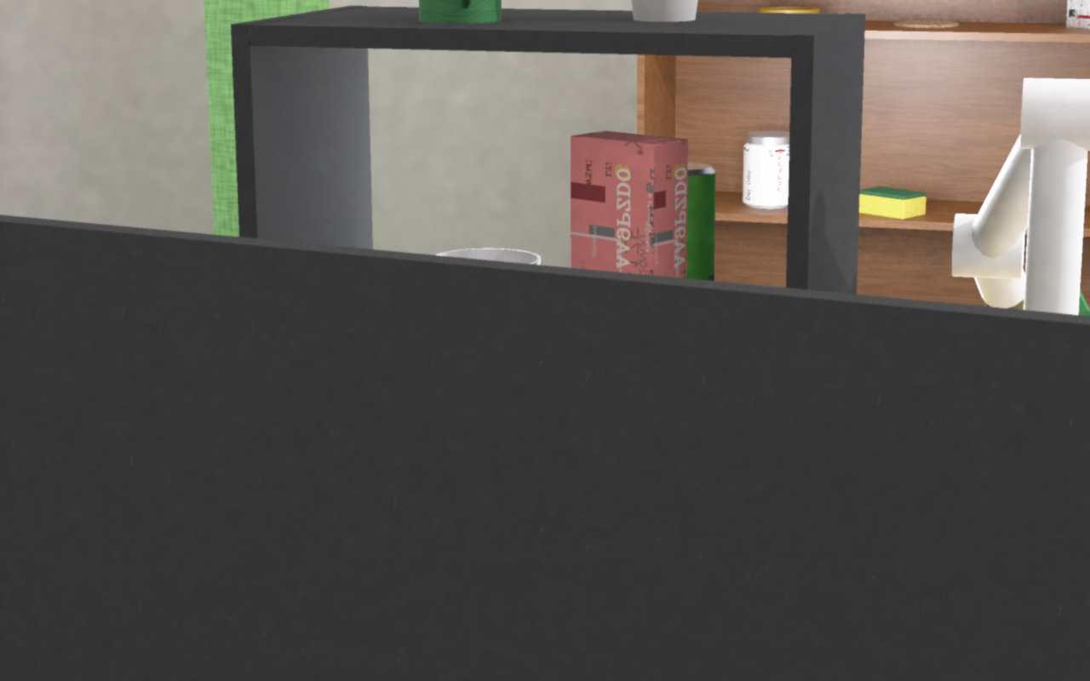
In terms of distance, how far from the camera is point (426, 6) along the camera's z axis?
5.589ft

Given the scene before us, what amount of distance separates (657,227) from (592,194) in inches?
2.76

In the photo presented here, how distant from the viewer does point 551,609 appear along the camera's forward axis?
3.840ft

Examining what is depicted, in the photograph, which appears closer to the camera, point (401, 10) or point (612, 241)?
point (612, 241)

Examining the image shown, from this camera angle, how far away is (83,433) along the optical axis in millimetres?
1310

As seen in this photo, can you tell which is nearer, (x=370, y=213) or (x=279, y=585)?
(x=279, y=585)

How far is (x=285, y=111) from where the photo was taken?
5.799 feet

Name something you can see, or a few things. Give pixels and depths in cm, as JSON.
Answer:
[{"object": "box", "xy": [628, 203], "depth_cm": 164.9}]

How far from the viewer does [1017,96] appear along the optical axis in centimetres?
309.8

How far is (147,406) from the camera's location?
1.280 metres

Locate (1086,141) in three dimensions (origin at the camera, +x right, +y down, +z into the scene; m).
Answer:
(0.426, -0.156, 1.563)

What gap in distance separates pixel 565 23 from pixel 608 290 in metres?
0.628

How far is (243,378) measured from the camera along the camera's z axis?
1.240 metres

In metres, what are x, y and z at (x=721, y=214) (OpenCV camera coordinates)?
(0.271, -0.193, 3.054)

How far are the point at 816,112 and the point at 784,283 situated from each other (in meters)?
1.706

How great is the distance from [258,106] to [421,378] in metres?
0.606

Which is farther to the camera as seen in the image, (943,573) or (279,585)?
(279,585)

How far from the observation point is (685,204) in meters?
1.664
